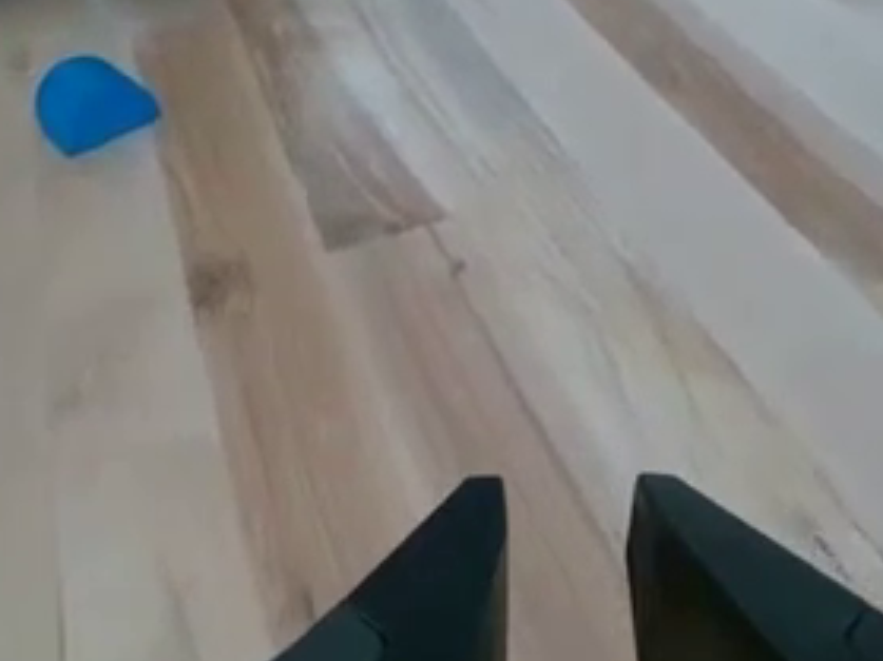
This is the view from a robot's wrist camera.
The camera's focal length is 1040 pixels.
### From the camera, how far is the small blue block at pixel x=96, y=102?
379 millimeters

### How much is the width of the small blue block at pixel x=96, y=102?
38 millimeters

